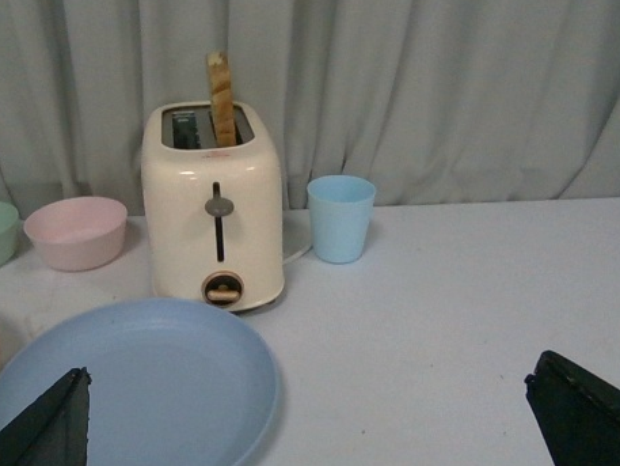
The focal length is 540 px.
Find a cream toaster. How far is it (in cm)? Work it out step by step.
Position in the image: (212, 196)
Endpoints: (145, 208), (280, 204)
Size in the image = √((280 - 145)² + (208 - 204)²) = 135 px
True size ≈ 12.6 cm
Depth = focal length · true size / size in the image = 540 · 12.6 / 135 = 50.4 cm
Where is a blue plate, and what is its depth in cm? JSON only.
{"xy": [185, 379], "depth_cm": 46.8}
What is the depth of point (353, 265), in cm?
63.1
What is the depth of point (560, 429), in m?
0.091
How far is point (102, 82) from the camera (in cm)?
61.5
